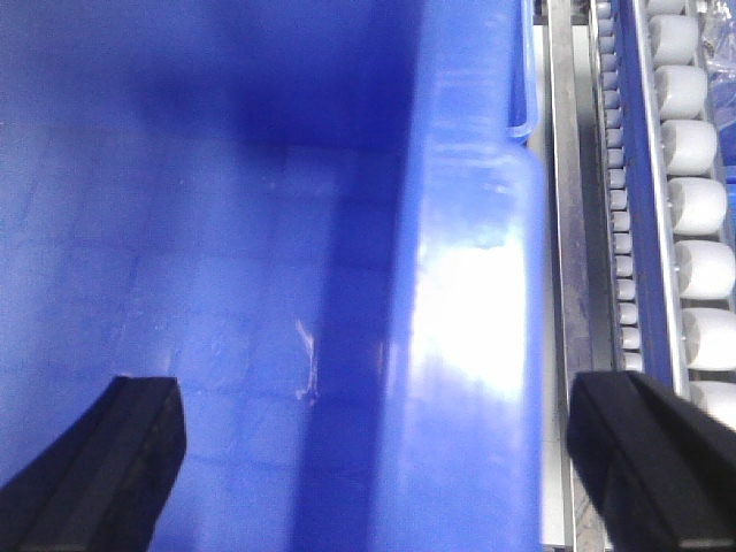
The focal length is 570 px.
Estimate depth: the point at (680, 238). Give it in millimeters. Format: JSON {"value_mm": 295}
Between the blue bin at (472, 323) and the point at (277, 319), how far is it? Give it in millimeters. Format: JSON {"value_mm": 170}
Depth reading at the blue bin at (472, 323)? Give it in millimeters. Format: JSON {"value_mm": 111}
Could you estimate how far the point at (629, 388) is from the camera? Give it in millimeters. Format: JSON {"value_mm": 102}
